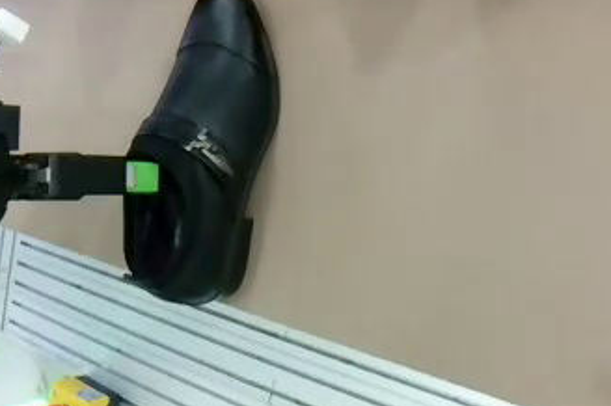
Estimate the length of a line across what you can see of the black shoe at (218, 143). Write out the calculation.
Real span ≈ 9.9 cm
Edges: (141, 128), (264, 153)
Span in the image = sqrt((264 - 141)^2 + (153 - 128)^2) = 126 px
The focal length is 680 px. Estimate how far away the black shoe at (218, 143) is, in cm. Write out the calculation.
Distance = focal length * real span / span in the image = 680 * 9.9 / 126 = 53.4 cm
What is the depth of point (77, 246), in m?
0.689
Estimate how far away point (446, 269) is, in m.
0.475
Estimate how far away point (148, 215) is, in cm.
52.8
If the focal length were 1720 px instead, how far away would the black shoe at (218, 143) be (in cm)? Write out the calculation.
Distance = focal length * real span / span in the image = 1720 * 9.9 / 126 = 135.1 cm
